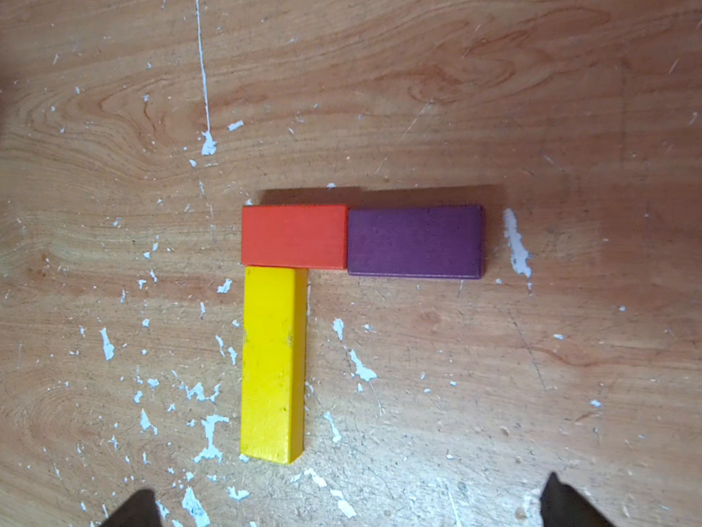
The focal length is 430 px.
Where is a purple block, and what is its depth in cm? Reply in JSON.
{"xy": [401, 241], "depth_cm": 18.9}
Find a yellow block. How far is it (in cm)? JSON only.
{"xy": [273, 350], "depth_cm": 21.5}
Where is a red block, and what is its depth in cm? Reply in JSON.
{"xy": [290, 235], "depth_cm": 21.1}
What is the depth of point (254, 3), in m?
0.237
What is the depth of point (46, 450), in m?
0.305
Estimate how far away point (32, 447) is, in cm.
31.1
